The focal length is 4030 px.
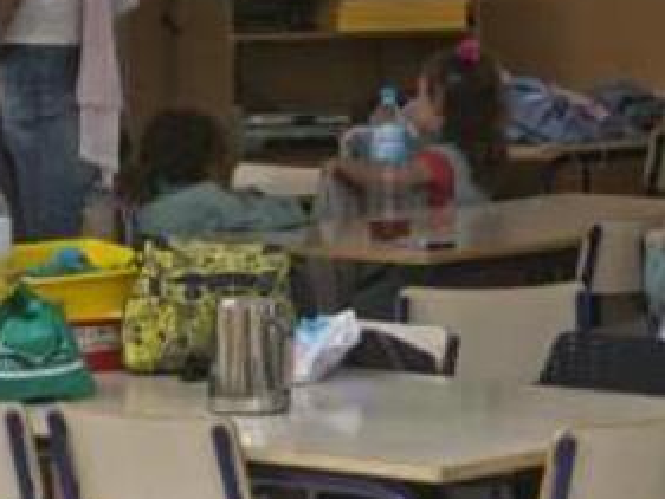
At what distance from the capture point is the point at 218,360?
6643 mm

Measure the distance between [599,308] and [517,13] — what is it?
207 inches

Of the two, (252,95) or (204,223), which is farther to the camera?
(252,95)

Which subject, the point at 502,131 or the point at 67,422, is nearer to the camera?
the point at 67,422

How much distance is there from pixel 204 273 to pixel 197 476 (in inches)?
32.7

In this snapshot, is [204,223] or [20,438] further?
[204,223]

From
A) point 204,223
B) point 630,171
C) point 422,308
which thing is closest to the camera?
point 422,308

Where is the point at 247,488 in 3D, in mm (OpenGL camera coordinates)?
(-130, -366, -6177)

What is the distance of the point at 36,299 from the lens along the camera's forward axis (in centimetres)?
691

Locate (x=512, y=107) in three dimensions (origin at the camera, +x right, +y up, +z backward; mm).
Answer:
(577, 455, -12920)

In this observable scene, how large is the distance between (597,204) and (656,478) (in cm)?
433

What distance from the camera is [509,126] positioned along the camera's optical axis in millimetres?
12608

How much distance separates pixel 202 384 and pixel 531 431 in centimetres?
86

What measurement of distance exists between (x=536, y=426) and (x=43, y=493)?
0.89 m

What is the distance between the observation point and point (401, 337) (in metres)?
7.30

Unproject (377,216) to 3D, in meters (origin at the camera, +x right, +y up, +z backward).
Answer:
(0.11, 0.08, -9.98)

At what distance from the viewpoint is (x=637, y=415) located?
6495mm

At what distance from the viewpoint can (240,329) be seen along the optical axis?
21.7 ft

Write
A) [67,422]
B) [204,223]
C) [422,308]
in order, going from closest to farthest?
[67,422]
[422,308]
[204,223]

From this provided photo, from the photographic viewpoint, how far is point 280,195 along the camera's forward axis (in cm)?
1091

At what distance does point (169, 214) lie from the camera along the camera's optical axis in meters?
9.69

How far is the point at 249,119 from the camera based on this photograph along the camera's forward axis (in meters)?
14.4

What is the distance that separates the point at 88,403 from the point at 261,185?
439cm
